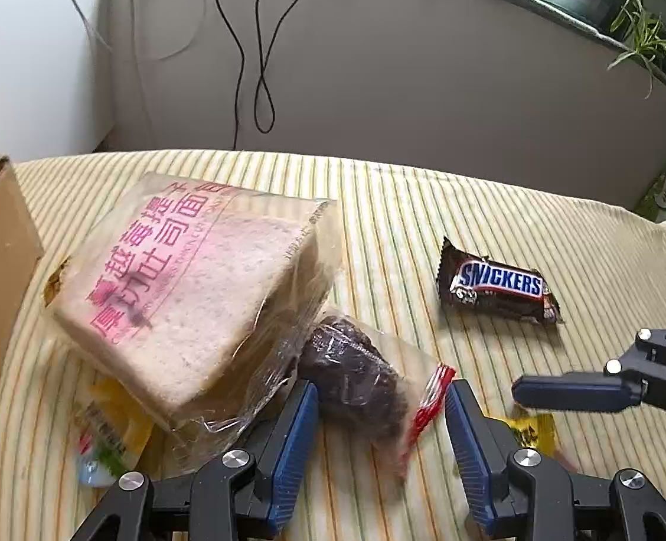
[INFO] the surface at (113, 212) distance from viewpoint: 14 cm
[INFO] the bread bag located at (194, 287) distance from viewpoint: 11 cm
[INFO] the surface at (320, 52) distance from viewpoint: 46 cm
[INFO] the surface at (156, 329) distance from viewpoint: 10 cm
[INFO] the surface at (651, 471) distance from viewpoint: 12 cm
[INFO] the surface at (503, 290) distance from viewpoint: 17 cm
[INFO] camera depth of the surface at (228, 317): 10 cm
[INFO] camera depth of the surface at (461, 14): 41 cm
